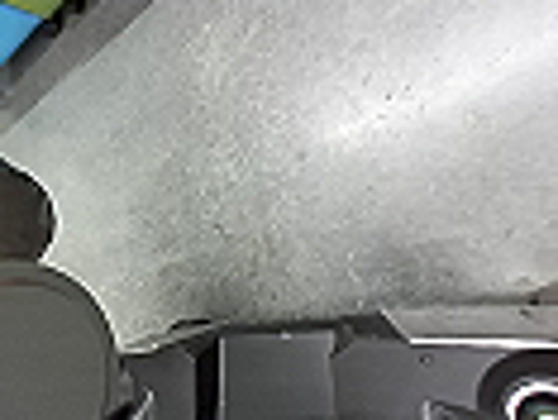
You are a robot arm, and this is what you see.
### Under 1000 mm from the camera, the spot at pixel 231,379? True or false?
true

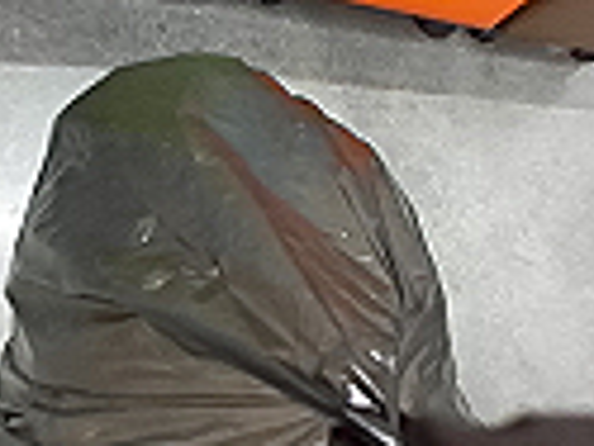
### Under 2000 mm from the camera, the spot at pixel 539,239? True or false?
true

